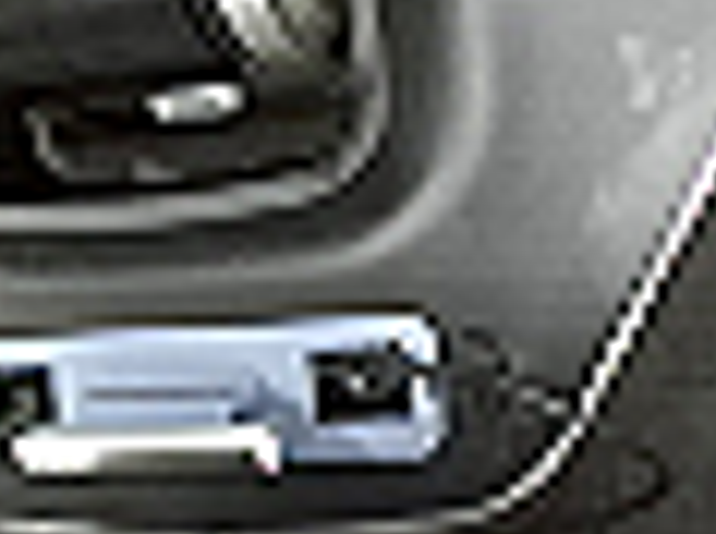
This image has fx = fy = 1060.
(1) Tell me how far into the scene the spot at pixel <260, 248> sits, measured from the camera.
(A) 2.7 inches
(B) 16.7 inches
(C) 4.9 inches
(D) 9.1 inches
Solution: (B)
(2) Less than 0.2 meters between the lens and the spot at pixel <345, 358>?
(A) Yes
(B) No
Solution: (B)
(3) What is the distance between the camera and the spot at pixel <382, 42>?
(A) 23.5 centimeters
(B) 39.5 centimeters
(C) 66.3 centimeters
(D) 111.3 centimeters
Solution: (B)
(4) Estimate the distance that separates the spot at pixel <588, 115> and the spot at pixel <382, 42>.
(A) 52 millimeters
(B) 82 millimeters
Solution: (B)
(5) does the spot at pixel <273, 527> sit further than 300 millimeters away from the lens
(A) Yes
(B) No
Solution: (A)
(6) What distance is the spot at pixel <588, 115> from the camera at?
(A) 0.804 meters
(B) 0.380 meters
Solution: (B)
